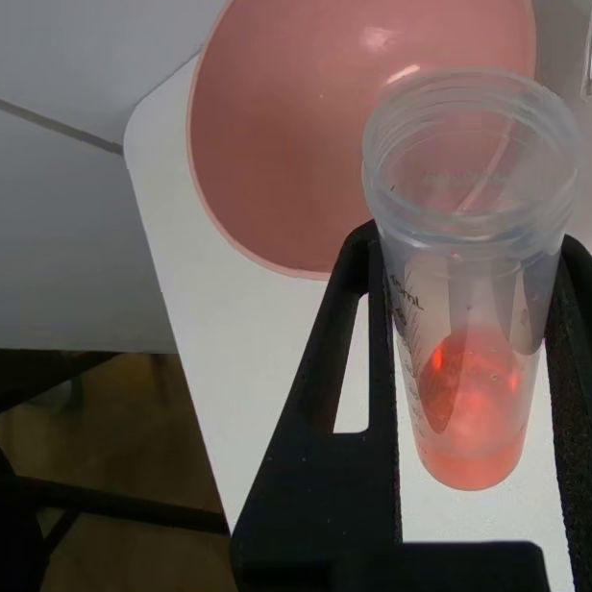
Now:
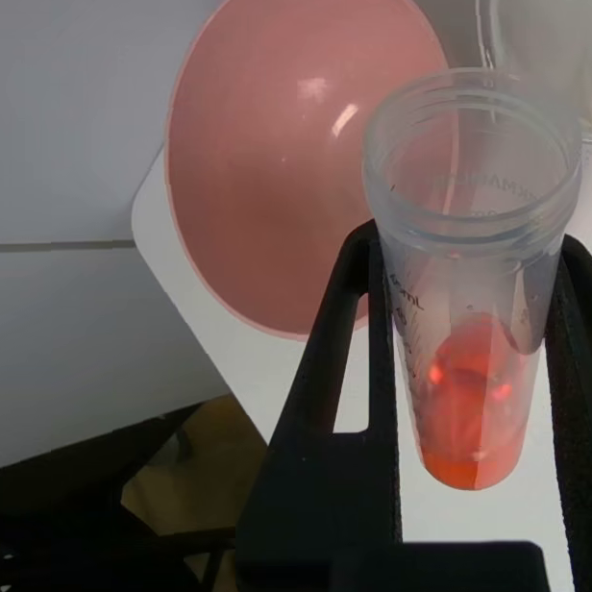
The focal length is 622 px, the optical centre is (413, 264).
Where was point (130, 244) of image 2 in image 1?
[119, 151]
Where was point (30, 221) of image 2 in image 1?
[28, 82]
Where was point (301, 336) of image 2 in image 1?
[289, 272]
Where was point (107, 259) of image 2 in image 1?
[95, 159]
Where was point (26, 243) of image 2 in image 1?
[14, 105]
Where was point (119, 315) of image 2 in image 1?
[75, 223]
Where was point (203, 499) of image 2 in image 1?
[75, 457]
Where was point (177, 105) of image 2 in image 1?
[237, 6]
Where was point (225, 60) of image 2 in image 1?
out of view
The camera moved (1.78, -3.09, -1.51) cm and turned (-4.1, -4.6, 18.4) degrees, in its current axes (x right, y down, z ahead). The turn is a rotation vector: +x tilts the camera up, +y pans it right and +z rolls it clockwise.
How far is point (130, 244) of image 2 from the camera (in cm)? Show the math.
In image 1: (119, 151)
Lens distortion: small
Corrected for the turn = (119, 151) rotated by (4.1, 4.6, -18.4) degrees = (148, 199)
Parallax in y = 199 − 244 = -45 px
Pixels from centre = 199 − 264 = -65 px
Depth = (focal length × move down − pixels from centre × move ahead) ÷ parallax = (622 × (-3.09) − (-65) × (-1.51)) ÷ (-45) = (-1921.98 − 98.15) ÷ (-45) = -2020.13 ÷ (-45) = 44.9 cm
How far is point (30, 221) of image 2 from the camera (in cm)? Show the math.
In image 1: (28, 82)
Lens distortion: small
Corrected for the turn = (28, 82) rotated by (4.1, 4.6, -18.4) degrees = (45, 164)
Parallax in y = 164 − 221 = -57 px
Pixels from centre = 164 − 264 = -100 px
Depth = (focal length × move down − pixels from centre × move ahead) ÷ parallax = (622 × (-3.09) − (-100) × (-1.51)) ÷ (-57) = (-1921.98 − 151) ÷ (-57) = -2072.98 ÷ (-57) = 36.4 cm
